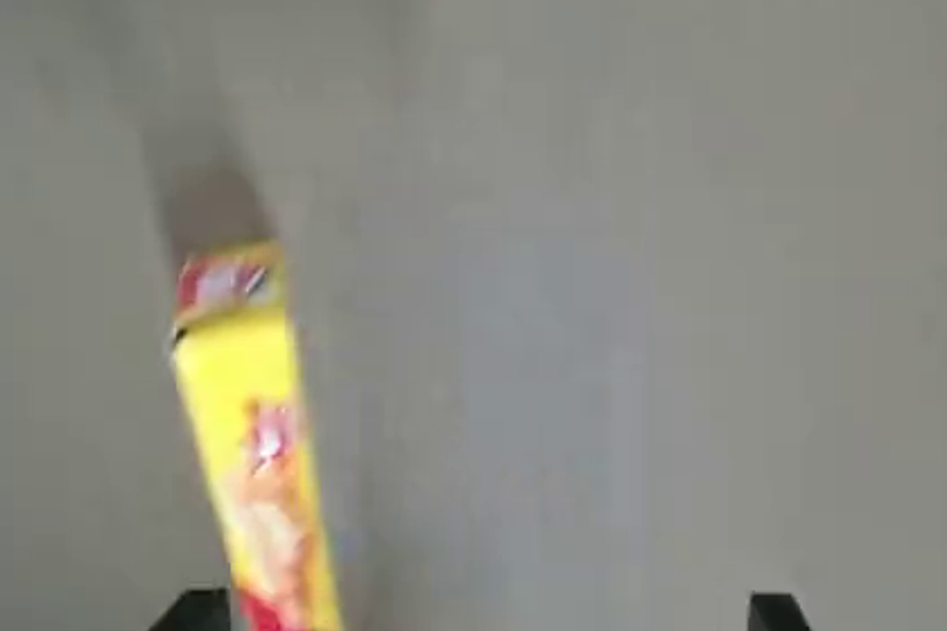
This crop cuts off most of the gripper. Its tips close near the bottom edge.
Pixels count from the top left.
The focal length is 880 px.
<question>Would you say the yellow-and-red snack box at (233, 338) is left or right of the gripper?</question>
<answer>Left</answer>
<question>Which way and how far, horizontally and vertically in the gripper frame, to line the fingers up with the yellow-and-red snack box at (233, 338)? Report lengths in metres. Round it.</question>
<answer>0.09 metres left, 0.03 metres up</answer>
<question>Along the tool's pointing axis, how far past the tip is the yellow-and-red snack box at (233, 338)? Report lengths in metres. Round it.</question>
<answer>0.12 metres</answer>
